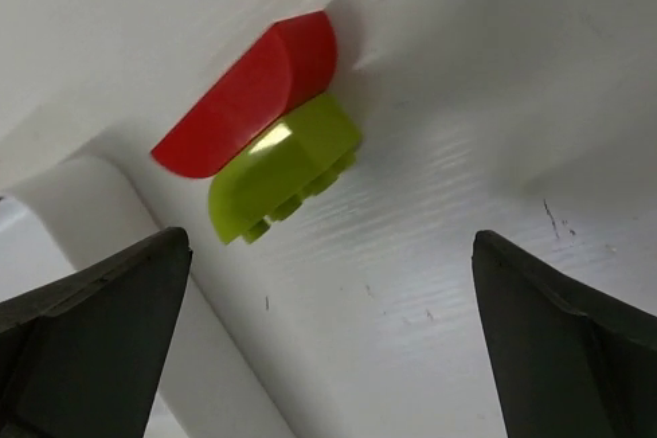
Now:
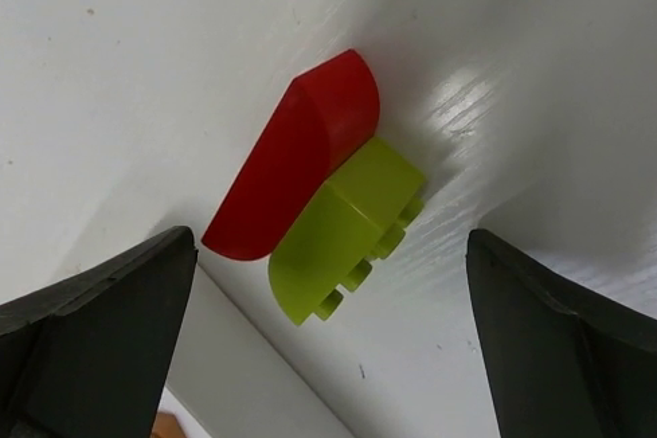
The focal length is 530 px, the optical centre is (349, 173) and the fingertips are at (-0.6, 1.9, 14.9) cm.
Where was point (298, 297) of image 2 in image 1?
[230, 219]
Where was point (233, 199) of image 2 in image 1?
[188, 122]
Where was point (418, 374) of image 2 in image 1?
[318, 310]
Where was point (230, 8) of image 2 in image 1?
out of view
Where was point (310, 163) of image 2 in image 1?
[267, 103]
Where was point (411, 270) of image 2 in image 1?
[331, 216]
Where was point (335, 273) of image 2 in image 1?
[267, 203]
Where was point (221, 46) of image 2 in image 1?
out of view
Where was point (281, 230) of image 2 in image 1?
[228, 156]
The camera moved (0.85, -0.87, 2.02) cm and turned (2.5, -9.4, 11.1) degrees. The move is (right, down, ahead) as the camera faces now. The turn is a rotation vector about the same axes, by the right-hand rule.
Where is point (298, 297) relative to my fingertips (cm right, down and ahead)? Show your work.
Same point in image 1: (230, 219)
Lens distortion: small
With the camera's turn undone = (230, 219) rotated by (-2.5, 9.4, -11.1) degrees = (331, 255)
Shift in y = 255 - 297 = -42 px
Pixels from centre = 255 - 173 = 82 px
Depth = (focal length × move down - pixels from centre × move ahead) / shift = (530 × (-0.87) - 82 × 2.02) / (-42) = (-461.1 - 165.64) / (-42) = -626.74 / (-42) = 14.9 cm
Right of the camera = (x - centre x) × depth / focal length = (298 - 349) × 14.9 / 530 = -1.4 cm
Down from the camera = (y - centre y) × depth / focal length = (297 - 173) × 14.9 / 530 = 3.5 cm
Offset = (right, down, depth) - fingertips = (-1.4, 3.5, 14.9) - (-0.6, 1.9, 14.9) = (-0.8, 1.6, 0.0) cm
Is that point where the fingertips would close? maybe
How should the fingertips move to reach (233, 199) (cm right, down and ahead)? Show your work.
Same point in image 1: (188, 122)
Lens distortion: small
With the camera's turn undone = (188, 122) rotated by (-2.5, 9.4, -11.1) degrees = (275, 169)
Shift in x = 275 - 233 = 42 px
Pixels from centre = 275 - 349 = -74 px
Depth = (focal length × move right - pixels from centre × move ahead) / shift = (530 × 0.85 - (-74) × 2.02) / 42 = (450.5 - (-149.48)) / 42 = 599.98 / 42 = 14.3 cm
Right of the camera = (x - centre x) × depth / focal length = (233 - 349) × 14.3 / 530 = -3.1 cm
Down from the camera = (y - centre y) × depth / focal length = (199 - 173) × 14.3 / 530 = 0.7 cm
Offset = (right, down, depth) - fingertips = (-3.1, 0.7, 14.3) - (-0.6, 1.9, 14.9) = (-2.5, -1.2, -0.6) cm
Is that point where the fingertips would close? maybe
